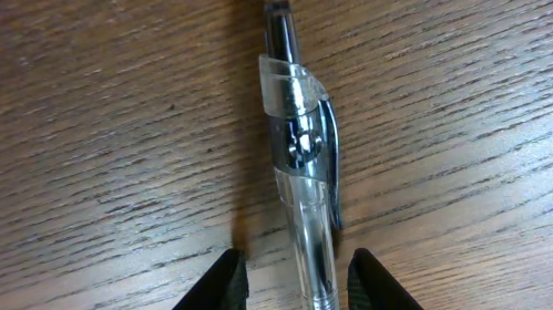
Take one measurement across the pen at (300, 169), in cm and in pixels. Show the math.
Actual span ≈ 1.5 cm
Opposite edges: (275, 174), (338, 164)
Span in the image = √((338 - 275)² + (174 - 164)²) = 64 px
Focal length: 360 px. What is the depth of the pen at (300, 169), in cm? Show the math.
Distance = focal length × actual span / span in the image = 360 × 1.5 / 64 = 8.4 cm
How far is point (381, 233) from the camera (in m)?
0.10
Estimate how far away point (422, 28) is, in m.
0.07
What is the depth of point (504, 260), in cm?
10.9
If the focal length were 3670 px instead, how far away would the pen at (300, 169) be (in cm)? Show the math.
Distance = focal length × actual span / span in the image = 3670 × 1.5 / 64 = 86.0 cm
